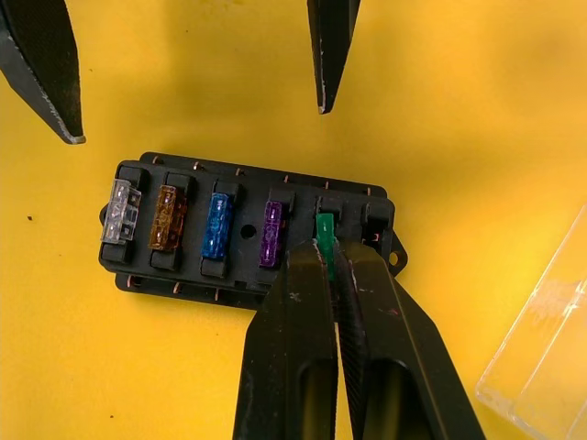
Q: The point at x=67, y=104 and the point at x=147, y=66: which one is nearer to the camera?
A: the point at x=67, y=104
Q: The green fuse near x=325, y=232 and the point at x=348, y=181: which one is nearer to the camera?
A: the green fuse near x=325, y=232
Q: The point at x=540, y=276 and the point at x=306, y=263: which one is nearer to the camera?
A: the point at x=306, y=263
